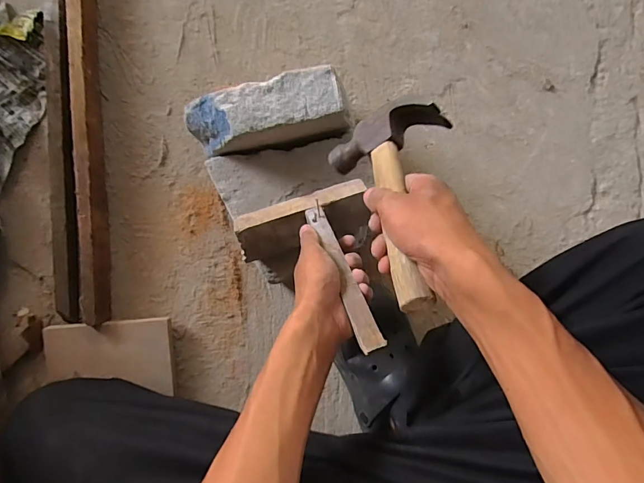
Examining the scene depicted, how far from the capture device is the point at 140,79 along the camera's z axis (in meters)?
0.602

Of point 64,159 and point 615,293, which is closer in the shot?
point 615,293

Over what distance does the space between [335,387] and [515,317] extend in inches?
16.61

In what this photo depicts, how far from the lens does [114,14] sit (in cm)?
60.1

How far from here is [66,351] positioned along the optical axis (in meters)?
0.583

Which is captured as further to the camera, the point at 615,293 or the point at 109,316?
the point at 109,316

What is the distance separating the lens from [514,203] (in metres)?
0.621

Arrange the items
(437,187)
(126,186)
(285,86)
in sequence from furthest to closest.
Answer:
1. (126,186)
2. (285,86)
3. (437,187)

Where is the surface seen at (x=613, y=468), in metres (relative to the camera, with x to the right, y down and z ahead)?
(0.158, 0.123, 0.222)

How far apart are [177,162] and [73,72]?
0.177m

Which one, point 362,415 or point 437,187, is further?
point 362,415

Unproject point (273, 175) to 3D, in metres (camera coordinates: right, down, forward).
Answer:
(-0.064, -0.087, 0.545)

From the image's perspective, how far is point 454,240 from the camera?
11.02 inches

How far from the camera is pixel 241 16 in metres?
0.603

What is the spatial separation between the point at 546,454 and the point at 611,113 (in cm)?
57.3

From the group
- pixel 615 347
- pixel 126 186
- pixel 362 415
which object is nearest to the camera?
pixel 615 347

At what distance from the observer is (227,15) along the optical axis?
1.973 ft

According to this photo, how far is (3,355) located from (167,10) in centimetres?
55.2

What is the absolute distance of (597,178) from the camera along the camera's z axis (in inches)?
24.53

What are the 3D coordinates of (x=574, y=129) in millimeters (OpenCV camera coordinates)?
(380, -169, 618)

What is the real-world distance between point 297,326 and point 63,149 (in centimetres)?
44.9

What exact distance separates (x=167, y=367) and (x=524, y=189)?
1.935ft

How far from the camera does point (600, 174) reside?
0.624m
